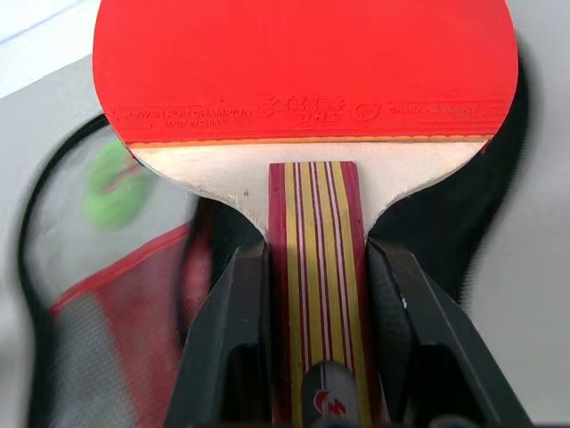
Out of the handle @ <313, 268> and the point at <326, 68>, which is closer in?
the handle @ <313, 268>
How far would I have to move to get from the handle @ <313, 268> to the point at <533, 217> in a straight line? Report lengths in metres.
approximately 0.117 m
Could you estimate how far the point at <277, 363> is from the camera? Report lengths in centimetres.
approximately 7.4 cm
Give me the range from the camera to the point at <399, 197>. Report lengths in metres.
approximately 0.102 m
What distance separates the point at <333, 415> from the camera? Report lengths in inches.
approximately 2.6 in
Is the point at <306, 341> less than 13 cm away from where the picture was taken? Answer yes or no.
yes
